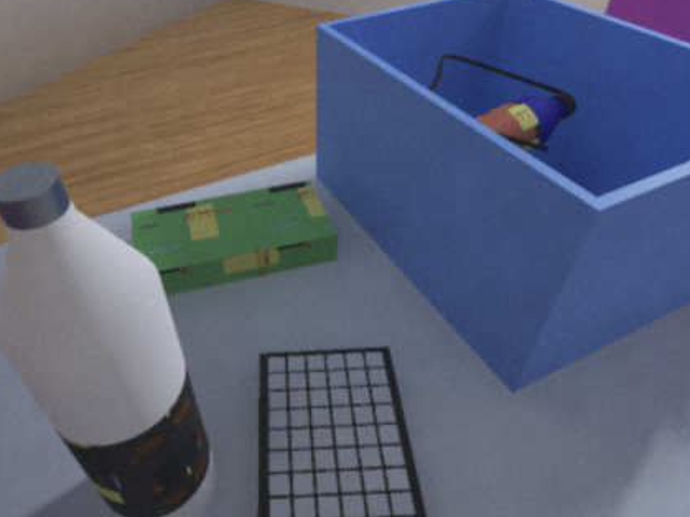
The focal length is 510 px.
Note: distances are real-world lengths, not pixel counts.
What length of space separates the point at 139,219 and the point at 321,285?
23.9 centimetres

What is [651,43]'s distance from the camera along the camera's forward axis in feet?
1.91

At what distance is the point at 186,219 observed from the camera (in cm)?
60.6

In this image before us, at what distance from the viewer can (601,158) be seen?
2.232 ft

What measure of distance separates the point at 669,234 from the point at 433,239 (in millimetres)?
192

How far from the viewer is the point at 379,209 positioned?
0.61 meters

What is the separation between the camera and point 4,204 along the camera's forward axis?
198mm

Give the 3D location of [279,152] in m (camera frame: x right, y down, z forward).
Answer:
(-0.275, -0.438, 2.062)

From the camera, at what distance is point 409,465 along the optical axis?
43.6 cm

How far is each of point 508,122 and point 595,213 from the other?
0.834 ft

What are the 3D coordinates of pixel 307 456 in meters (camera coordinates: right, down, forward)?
(-0.033, 0.165, 0.431)

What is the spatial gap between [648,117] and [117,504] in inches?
25.72

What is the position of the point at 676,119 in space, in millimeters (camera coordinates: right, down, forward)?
(350, -150, 588)

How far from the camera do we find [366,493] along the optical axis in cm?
41.7

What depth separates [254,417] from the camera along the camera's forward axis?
47.1 centimetres

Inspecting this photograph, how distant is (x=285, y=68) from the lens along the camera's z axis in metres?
2.65
